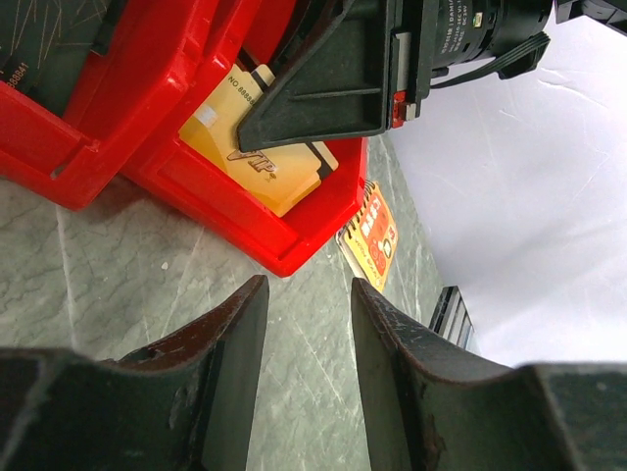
Looking at point (x=197, y=146) and point (x=184, y=341), the camera sits closer to point (x=184, y=341).
The depth of point (x=480, y=187) is five hundred twenty-eight millimetres.
The estimated depth of point (x=360, y=132) from the camera is two hundred eight millimetres.
The range from the camera to point (x=512, y=86) is four hundred fifty-nine millimetres.
Point (x=564, y=442) lies at roughly twenty-nine millimetres from the camera.
Taking depth into account, point (x=506, y=119) and point (x=480, y=187) are ninety-five millimetres apart.
The actual distance between point (x=184, y=341) and point (x=360, y=132) is close to one hundred fifty-seven millimetres.
